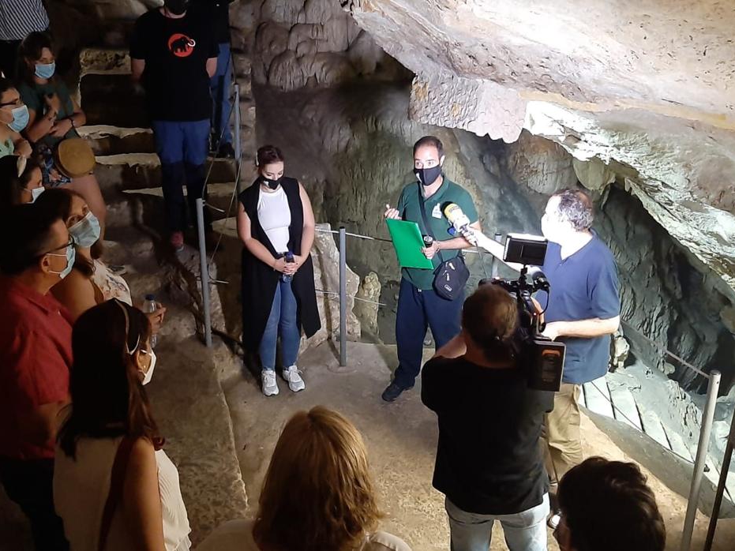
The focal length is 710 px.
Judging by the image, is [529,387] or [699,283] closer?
[529,387]

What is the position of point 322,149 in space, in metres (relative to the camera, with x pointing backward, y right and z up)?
(-9.25, -0.59, 1.65)

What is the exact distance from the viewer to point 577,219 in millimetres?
3509

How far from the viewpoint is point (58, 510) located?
2.07 metres

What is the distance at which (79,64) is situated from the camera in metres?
6.81

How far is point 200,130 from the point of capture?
5311 millimetres

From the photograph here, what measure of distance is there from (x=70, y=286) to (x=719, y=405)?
8.55 metres

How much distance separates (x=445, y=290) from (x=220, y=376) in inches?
70.4

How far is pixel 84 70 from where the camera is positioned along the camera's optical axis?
6773mm

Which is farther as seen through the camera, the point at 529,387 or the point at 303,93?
the point at 303,93

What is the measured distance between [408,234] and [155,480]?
2738mm

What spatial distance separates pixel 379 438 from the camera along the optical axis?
4.53 meters

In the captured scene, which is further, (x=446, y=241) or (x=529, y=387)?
(x=446, y=241)

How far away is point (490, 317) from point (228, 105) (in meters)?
4.47

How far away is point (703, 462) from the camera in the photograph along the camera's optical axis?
332 centimetres

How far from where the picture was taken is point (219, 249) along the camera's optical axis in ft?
18.4

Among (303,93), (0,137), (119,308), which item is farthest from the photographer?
(303,93)

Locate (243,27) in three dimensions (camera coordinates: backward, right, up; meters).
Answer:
(-8.69, -1.54, 3.08)

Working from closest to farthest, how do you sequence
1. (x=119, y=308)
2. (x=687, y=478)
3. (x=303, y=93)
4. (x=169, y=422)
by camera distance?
(x=119, y=308) → (x=169, y=422) → (x=687, y=478) → (x=303, y=93)

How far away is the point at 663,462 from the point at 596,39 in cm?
417

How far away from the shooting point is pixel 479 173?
10.2 meters

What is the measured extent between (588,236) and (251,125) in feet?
13.3

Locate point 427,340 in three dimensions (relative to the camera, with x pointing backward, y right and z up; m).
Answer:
(-9.69, 0.81, -0.89)
